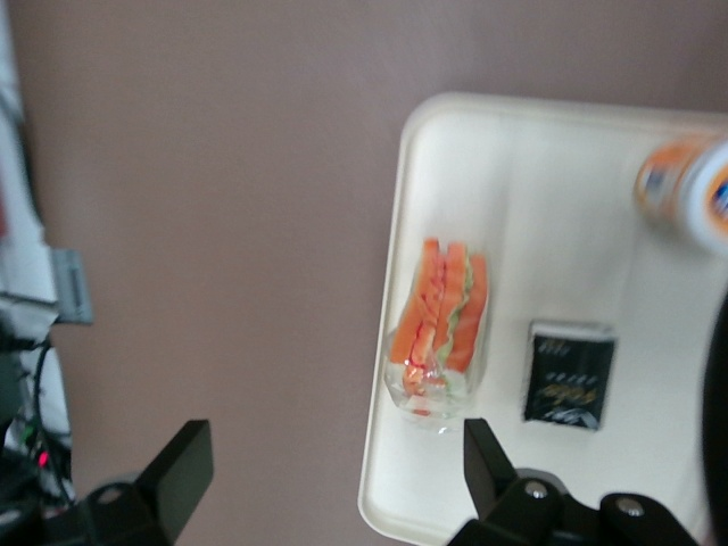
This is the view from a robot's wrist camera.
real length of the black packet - 7.2 cm
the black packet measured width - 5.0 cm
